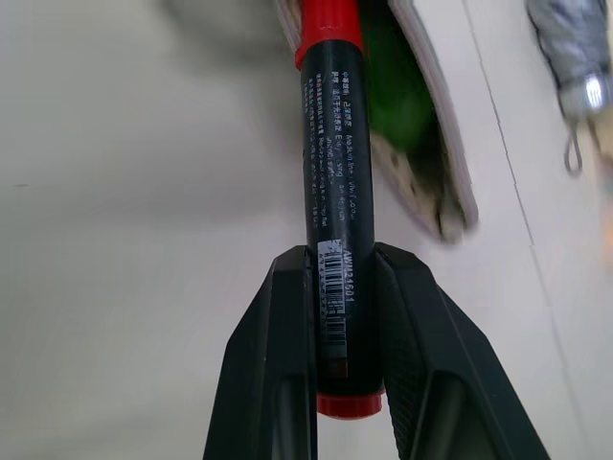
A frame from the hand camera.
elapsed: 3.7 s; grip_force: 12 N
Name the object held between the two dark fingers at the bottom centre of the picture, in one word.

Marker

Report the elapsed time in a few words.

3.7 seconds

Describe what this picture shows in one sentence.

A black gripper holds a black and red marker with a barcode above a pale surface, with a blurry green and whitish object behind it and a grey item at the upper right.

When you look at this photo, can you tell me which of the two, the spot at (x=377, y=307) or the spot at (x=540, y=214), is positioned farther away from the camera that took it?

spot at (x=540, y=214)

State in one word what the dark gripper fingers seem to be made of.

Plastic

